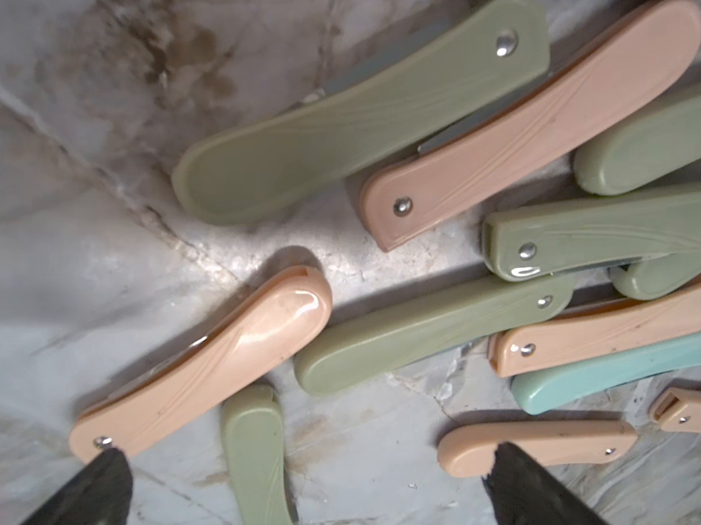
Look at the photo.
1. Could you check whether the pink knife seen at <200, 360> is right or left of the gripper in this image?
left
2. Please determine whether the green knife seen at <260, 478> is within 4.1 cm of the gripper's fingertips in straight-line distance. Return a boolean.
false
3. Toward the pink knife seen at <200, 360>, does the green knife seen at <260, 478> need to move up or down in the image?
up
4. Will the fingertips stop short of the pink knife seen at <200, 360> if the gripper is pushed forward 6 cm? Return a boolean.
false
